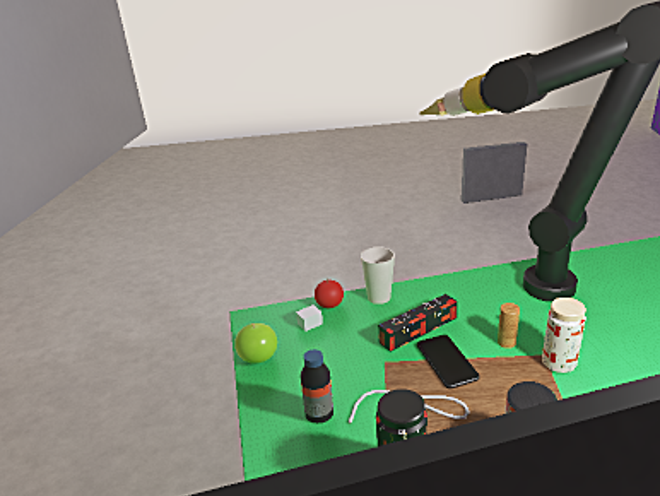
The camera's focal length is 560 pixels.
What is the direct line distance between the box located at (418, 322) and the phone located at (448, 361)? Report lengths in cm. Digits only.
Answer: 10.5
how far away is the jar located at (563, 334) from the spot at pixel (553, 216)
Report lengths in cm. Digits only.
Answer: 27.6
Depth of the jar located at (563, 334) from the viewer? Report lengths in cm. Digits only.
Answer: 93.5
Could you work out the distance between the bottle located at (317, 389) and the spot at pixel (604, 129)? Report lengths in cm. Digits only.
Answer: 68.8
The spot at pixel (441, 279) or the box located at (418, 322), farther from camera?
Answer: spot at pixel (441, 279)
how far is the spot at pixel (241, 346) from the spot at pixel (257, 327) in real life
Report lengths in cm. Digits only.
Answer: 4.3
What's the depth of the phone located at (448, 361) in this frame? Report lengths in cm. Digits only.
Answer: 102.6
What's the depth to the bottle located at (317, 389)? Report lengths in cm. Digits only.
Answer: 90.1
